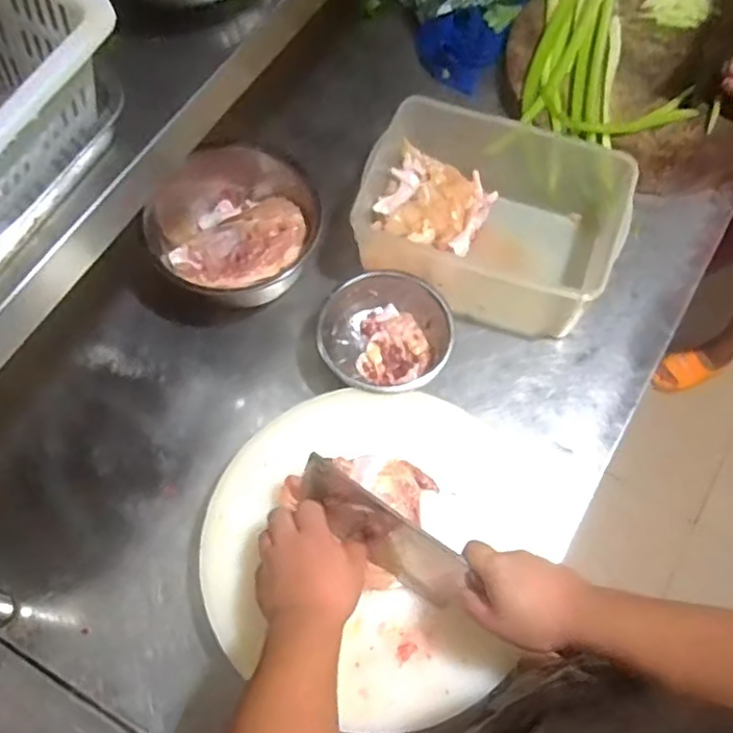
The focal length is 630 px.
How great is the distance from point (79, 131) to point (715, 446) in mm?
1701

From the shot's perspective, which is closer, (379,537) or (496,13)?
(379,537)

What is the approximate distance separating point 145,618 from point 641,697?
534mm

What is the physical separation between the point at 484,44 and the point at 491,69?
3.9 centimetres

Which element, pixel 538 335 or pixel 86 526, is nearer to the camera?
pixel 86 526

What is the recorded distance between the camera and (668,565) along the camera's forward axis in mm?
1680

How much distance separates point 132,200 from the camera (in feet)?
2.222

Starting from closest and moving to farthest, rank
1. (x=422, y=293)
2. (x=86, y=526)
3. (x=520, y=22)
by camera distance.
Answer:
(x=86, y=526) < (x=422, y=293) < (x=520, y=22)

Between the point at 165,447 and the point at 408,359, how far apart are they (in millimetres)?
326

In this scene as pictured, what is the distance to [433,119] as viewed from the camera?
0.892 meters

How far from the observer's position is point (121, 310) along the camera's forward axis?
86.7 centimetres

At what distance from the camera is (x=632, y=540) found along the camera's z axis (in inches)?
67.12

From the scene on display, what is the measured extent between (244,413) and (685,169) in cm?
72.7

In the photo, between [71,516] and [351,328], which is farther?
[351,328]

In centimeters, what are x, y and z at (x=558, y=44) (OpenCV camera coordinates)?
(29.4, -47.6, 102.9)

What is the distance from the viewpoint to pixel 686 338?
1631 millimetres

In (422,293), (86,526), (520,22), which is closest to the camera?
(86,526)

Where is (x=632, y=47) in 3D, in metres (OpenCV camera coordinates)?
(0.413, -0.480, 1.043)

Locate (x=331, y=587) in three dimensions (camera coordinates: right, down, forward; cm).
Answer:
(-3.1, 20.1, 53.9)

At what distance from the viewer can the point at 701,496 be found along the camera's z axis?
1663 millimetres

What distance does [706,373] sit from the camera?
1657 millimetres

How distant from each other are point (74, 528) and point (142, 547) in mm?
81

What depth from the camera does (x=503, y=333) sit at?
2.795ft
